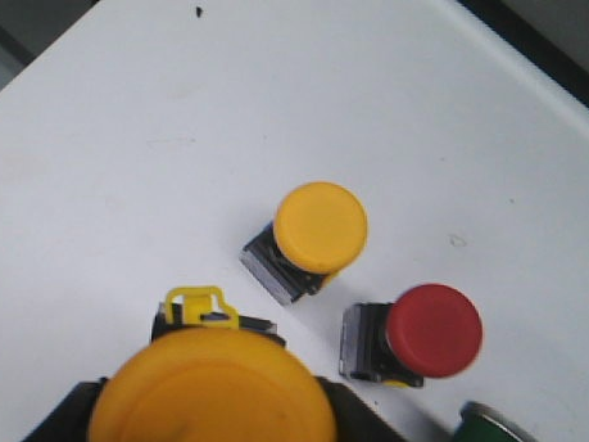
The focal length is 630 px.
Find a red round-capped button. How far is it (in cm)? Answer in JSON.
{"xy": [434, 324], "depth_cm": 24.6}
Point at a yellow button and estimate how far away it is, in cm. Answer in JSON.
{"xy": [212, 433], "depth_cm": 10.2}
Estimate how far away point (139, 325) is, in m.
0.309
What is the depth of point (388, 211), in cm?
33.5
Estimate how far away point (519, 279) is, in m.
0.335
